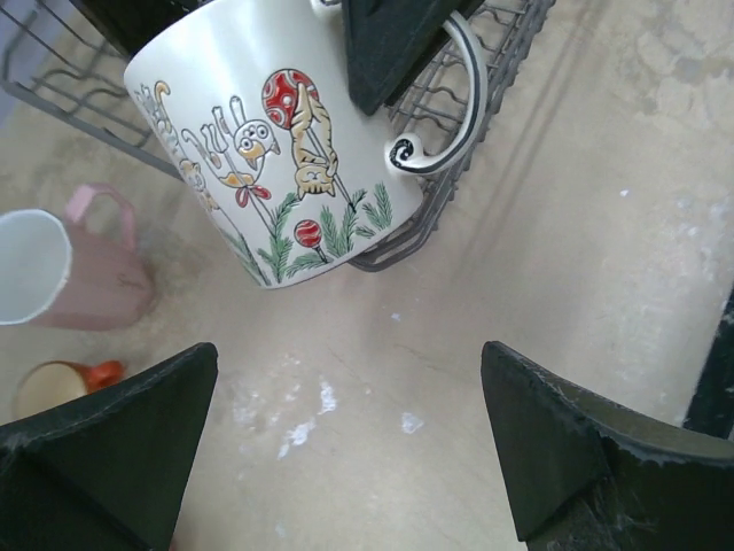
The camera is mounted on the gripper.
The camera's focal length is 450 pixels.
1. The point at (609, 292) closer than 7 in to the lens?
Nope
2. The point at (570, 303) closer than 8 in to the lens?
Nope
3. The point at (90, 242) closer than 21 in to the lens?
Yep
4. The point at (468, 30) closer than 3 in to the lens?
Nope
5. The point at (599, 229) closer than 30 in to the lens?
Yep
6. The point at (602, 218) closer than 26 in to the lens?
Yep
